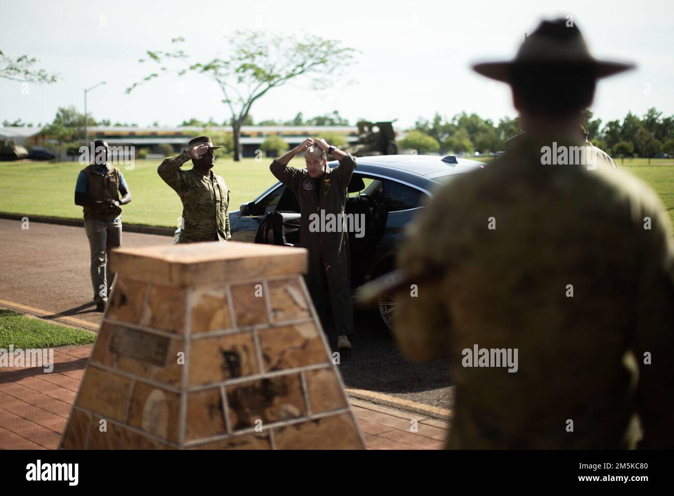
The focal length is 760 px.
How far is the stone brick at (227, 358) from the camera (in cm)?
263.3
